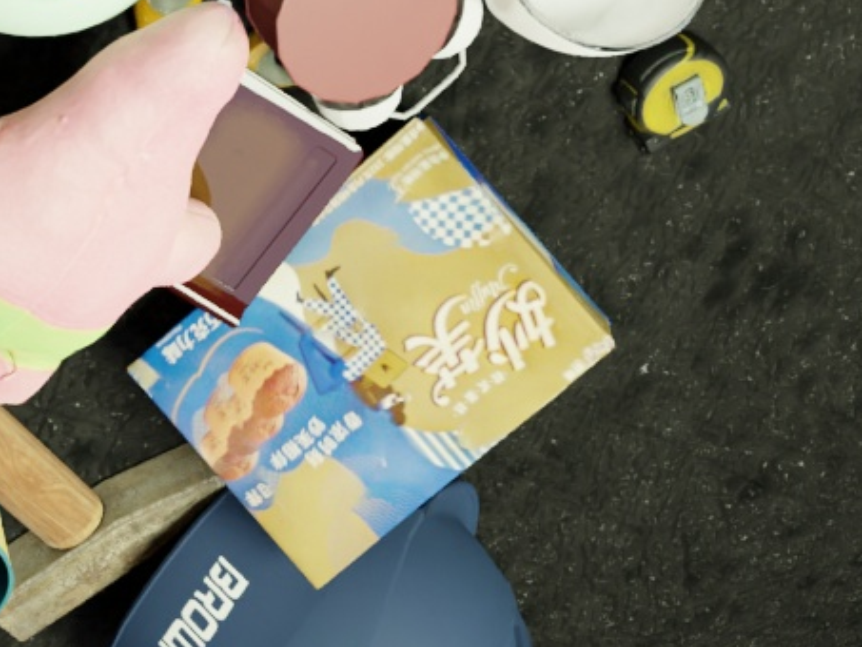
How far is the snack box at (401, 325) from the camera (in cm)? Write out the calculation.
Endpoints: (224, 484), (526, 224)
True span ~ 21.0 cm
Span in the image = sqrt((526 - 224)**2 + (484 - 224)**2) = 399 px
Focal length ~ 1750 px
Distance from the camera = focal length * true span / span in the image = 1750 * 21.0 / 399 = 92.1 cm
